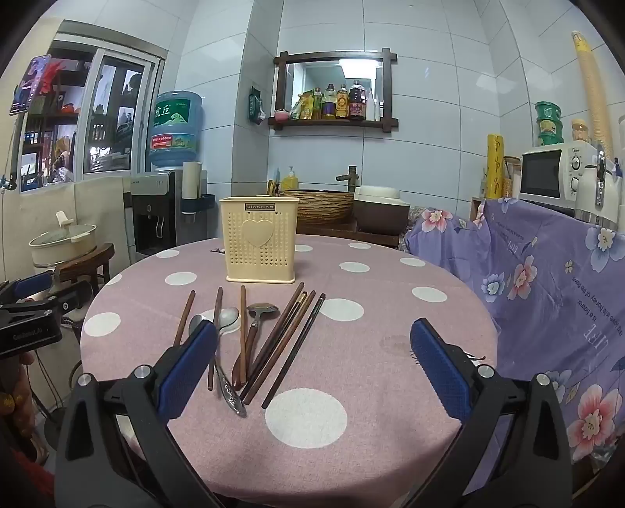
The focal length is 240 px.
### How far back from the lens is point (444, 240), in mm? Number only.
812

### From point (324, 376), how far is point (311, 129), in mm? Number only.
1385

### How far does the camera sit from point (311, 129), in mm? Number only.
1307

